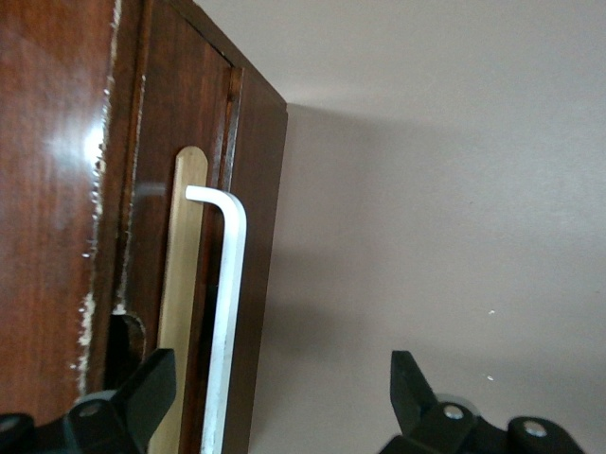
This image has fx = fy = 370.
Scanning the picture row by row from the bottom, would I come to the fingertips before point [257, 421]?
No.
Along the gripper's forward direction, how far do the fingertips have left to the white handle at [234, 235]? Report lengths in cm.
The remaining forward travel before the fingers are even with the white handle at [234, 235] is 3cm.
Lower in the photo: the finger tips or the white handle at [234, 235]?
In the photo, the finger tips appear lower than the white handle at [234, 235].
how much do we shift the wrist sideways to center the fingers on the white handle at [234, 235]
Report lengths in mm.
The lateral offset of the white handle at [234, 235] from the gripper fingertips is 26mm left.
